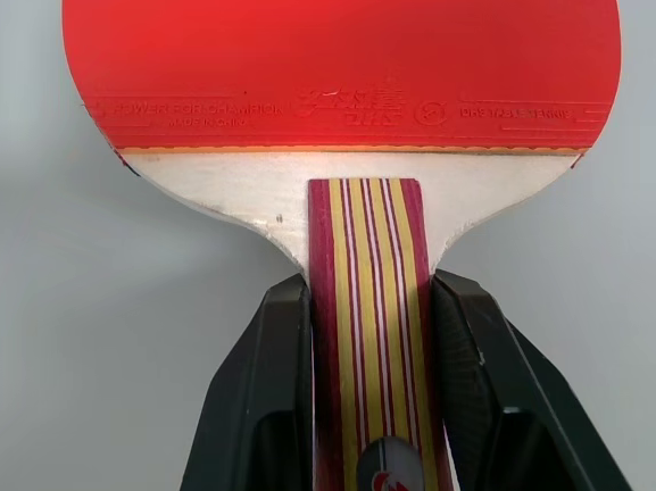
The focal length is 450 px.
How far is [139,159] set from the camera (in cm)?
9.7

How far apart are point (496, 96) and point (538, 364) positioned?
2.69 inches

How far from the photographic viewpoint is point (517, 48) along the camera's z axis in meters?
0.110

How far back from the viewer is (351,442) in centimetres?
7.6

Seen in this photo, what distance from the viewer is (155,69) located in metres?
0.099

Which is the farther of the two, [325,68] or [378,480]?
[325,68]

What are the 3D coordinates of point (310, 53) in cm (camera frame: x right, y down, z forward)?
(-0.4, -4.4, 10.4)

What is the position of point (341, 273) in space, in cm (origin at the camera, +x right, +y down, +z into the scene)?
(0.3, 0.5, 8.6)

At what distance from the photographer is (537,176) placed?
0.105 meters

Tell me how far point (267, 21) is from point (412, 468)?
98 mm

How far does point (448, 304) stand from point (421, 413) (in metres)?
0.020

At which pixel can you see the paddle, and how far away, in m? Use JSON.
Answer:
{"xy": [340, 75], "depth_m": 0.104}

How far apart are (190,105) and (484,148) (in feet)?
0.223

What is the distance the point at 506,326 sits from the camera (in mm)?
70

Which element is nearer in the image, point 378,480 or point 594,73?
point 378,480

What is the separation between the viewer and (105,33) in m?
0.099

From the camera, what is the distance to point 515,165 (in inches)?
4.12
